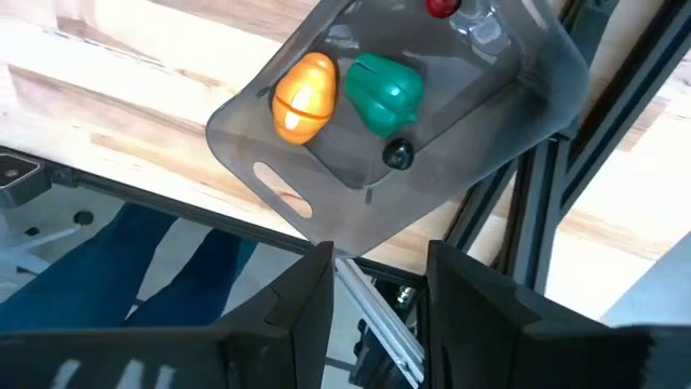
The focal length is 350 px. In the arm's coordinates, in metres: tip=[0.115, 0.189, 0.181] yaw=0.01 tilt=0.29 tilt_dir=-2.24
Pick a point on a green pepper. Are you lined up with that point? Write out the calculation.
Green pepper: pixel (382, 85)
Going straight down, the gripper lands at: (411, 99)
Error right in the image ≈ -0.020 m
Error up in the image ≈ 0.007 m
Image right, in the arm's axes = (cos(yaw), sin(yaw)) = (cos(0.01), sin(0.01)) = (1.000, 0.010)
Image up, in the arm's axes = (-sin(yaw), cos(yaw)) = (-0.010, 1.000)
Move = error right × image right + error up × image up = -0.020 × (1.000, 0.010) + 0.007 × (-0.010, 1.000) = (-0.020, 0.007) m
New position = tip + move = (0.115, 0.189) + (-0.020, 0.007) = (0.095, 0.196) m
Length of the move = √((-0.020)² + 0.007²) = 0.021 m
Lined up (within 0.02 m)? 0.021 ≥ 0.02, so no
